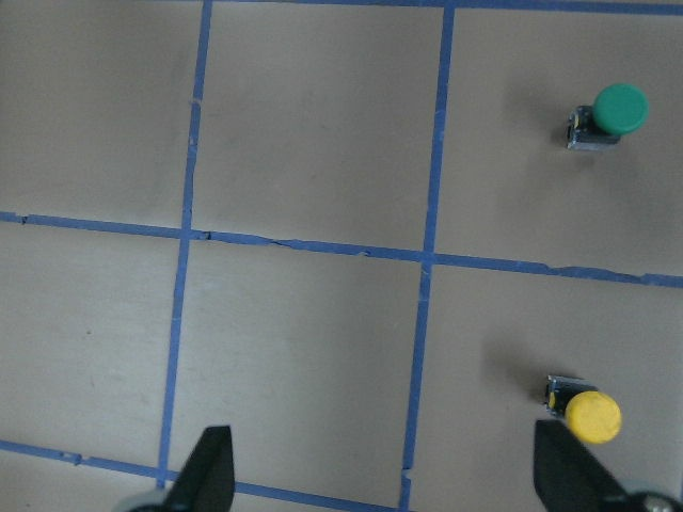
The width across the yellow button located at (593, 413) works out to 4.0 cm.
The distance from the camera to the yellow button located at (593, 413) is 36.9 cm.
